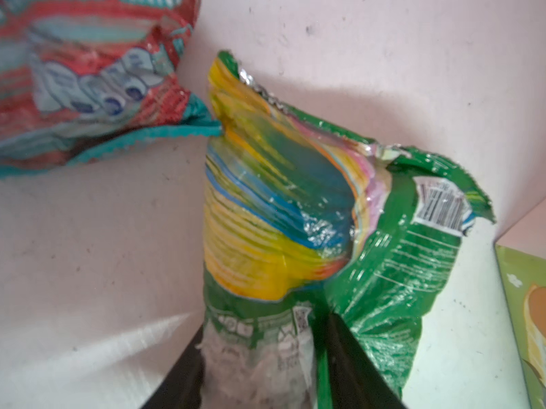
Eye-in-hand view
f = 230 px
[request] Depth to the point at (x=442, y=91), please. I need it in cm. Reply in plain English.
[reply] The point at (x=442, y=91) appears at a camera distance of 11.3 centimetres.
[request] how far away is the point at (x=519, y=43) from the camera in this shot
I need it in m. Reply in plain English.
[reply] From where the picture was taken, the point at (x=519, y=43) is about 0.122 metres away.
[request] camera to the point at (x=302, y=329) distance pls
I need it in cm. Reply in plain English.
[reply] Measured from the camera, the point at (x=302, y=329) is 6.8 centimetres away.
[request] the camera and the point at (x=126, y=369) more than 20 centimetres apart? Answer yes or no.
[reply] No
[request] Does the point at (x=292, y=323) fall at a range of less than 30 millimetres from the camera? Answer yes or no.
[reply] No
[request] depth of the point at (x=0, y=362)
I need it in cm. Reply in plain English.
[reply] The distance from the camera to the point at (x=0, y=362) is 8.4 centimetres.
